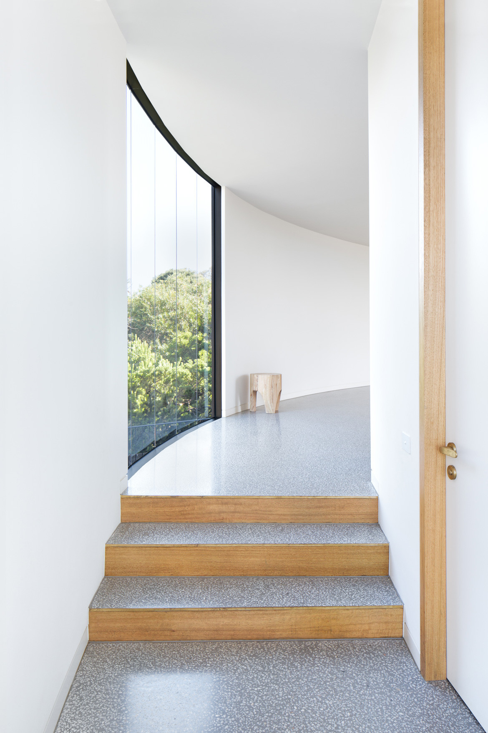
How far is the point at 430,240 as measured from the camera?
1666 mm

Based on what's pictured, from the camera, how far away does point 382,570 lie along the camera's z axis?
217 centimetres

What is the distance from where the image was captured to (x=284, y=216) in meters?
6.66

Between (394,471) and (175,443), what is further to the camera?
(175,443)

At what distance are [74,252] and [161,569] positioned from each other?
1585 mm

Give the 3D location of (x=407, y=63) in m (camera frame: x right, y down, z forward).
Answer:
(0.72, -1.33, 1.89)

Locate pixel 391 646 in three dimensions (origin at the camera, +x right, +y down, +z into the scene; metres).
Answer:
(0.64, 1.22, 1.87)

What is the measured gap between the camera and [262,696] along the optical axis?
5.22 ft

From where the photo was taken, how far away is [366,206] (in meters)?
6.04

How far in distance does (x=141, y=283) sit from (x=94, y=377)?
56.2 inches

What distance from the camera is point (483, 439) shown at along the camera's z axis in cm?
141

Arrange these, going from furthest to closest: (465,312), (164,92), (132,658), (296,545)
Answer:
(164,92), (296,545), (132,658), (465,312)

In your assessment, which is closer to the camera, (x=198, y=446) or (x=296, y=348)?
(x=198, y=446)

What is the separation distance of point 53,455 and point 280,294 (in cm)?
564

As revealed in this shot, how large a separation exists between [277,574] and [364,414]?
3660mm

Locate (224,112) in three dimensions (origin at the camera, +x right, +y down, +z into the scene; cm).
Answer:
(-16, -208, 352)

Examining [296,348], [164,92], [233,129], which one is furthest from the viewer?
[296,348]

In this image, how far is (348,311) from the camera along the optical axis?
8.42 meters

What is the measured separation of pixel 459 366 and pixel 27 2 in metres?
1.88

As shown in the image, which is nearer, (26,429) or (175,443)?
(26,429)

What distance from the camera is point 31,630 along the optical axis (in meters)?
1.33

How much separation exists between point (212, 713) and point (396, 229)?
7.02ft

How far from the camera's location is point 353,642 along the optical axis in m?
1.89
